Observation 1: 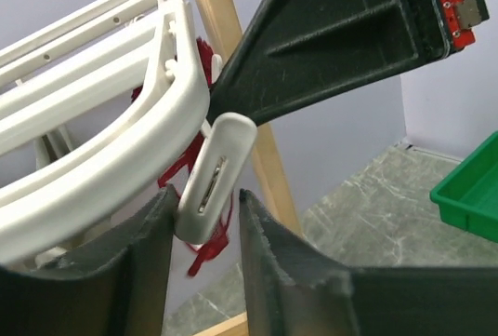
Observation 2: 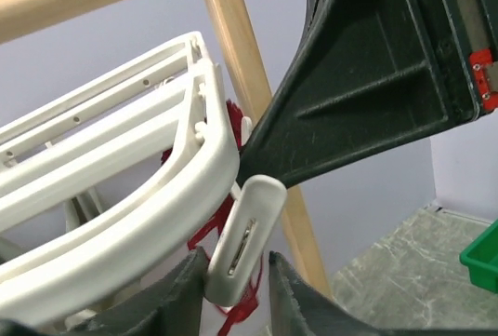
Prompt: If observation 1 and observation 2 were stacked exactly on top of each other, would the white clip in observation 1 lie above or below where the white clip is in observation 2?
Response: Above

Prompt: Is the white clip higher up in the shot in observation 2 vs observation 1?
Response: No

